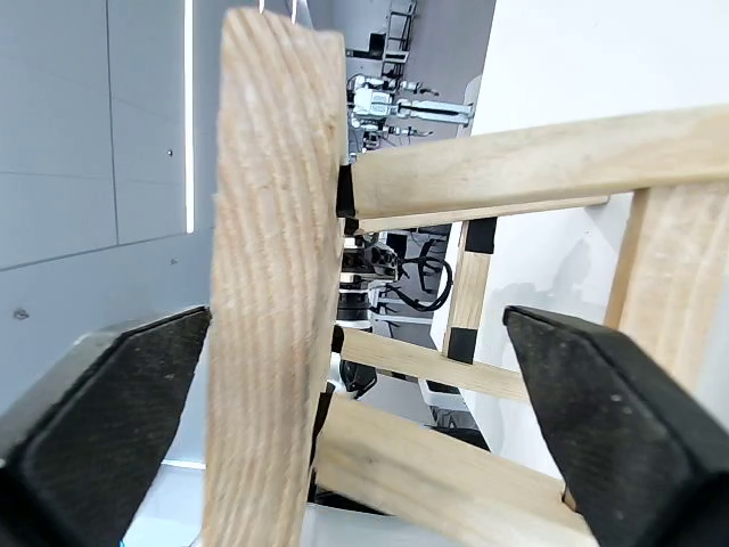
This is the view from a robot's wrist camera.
what is distance of the crossbars seen at x=512, y=161 to the camera
a: 4 cm
b: 41 cm
c: 19 cm
d: 9 cm
d
Distance, the crossbars seen at x=512, y=161 to pixel x=306, y=285?
a: 3 cm
b: 2 cm
c: 6 cm
c
Work out how far pixel x=291, y=300 is from pixel x=615, y=132.
a: 9 cm
b: 5 cm
a
Do you think pixel x=124, y=516 or pixel x=491, y=87 is closer to the camera?
a: pixel x=124, y=516
b: pixel x=491, y=87
a
Need the farther of pixel x=306, y=285 and pixel x=710, y=59 from the camera.
a: pixel x=306, y=285
b: pixel x=710, y=59
b
